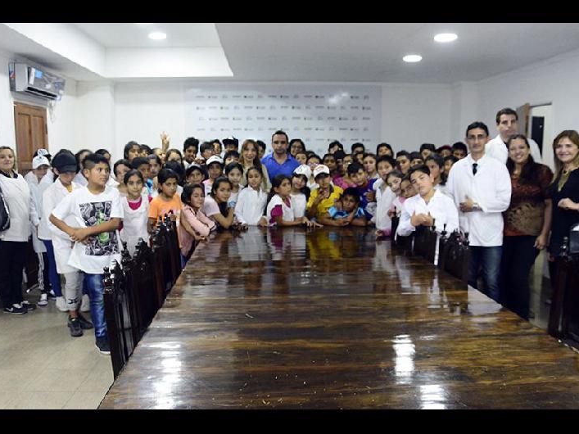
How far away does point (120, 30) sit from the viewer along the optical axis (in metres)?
5.64

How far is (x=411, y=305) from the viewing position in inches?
74.3

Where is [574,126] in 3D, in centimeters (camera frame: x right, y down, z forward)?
(280, -89, 491)

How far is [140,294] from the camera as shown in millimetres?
1926

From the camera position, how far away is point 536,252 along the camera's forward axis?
368cm

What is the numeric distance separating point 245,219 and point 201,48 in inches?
135

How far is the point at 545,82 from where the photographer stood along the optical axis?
5.44 m

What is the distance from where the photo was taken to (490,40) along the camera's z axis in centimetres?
452

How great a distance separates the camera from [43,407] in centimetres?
264

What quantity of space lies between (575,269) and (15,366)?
10.5 feet

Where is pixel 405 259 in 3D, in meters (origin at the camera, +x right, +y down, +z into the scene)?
(0.65, 0.24, 2.77)

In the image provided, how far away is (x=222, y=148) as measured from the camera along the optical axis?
7.05 m

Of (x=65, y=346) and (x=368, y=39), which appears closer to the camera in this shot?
(x=65, y=346)

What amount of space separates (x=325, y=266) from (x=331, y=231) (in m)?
1.31

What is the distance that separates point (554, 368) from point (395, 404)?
1.63 ft

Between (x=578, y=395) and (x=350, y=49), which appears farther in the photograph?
(x=350, y=49)

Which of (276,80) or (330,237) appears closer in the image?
(330,237)

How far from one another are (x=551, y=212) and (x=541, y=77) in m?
2.64

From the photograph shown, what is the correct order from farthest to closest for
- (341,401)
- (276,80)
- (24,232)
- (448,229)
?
(276,80), (24,232), (448,229), (341,401)

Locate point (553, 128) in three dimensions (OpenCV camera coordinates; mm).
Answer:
(2785, -938, 5269)

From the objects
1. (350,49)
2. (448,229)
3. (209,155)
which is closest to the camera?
(448,229)

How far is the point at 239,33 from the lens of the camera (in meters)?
4.18

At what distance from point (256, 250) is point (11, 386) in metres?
1.63
